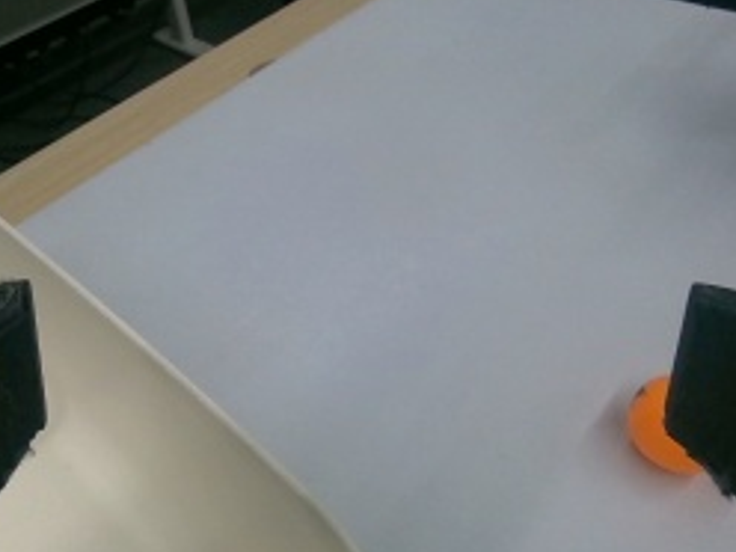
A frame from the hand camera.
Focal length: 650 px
Input: I'd like to know how much farther the point at (440, 135) is than the point at (16, 351) from where the camera is.
Options: 21.2 centimetres | 6.4 centimetres | 11.7 centimetres | 38.6 centimetres
Output: 38.6 centimetres
Input: I'd like to know how much farther the point at (446, 194) is than the point at (176, 360) from where the camera is.
Options: 12.4 centimetres | 8.0 centimetres
Output: 8.0 centimetres
Input: I'd like to know how much farther the point at (666, 247) is than the point at (559, 473) from where the camera is.
Options: 4.7 centimetres | 2.5 centimetres | 8.8 centimetres | 1.4 centimetres
Output: 8.8 centimetres
